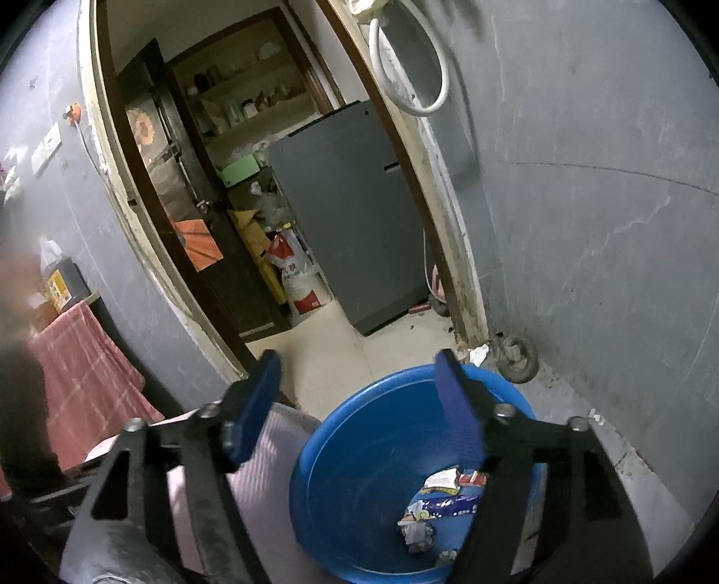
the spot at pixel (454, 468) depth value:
391 mm
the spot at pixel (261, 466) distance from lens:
229 mm
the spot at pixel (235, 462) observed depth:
62 mm
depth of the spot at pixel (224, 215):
1309 mm
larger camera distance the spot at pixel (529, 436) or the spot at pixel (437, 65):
The spot at pixel (437, 65)
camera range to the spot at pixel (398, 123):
587 mm
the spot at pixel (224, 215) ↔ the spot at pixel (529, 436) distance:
1503 mm
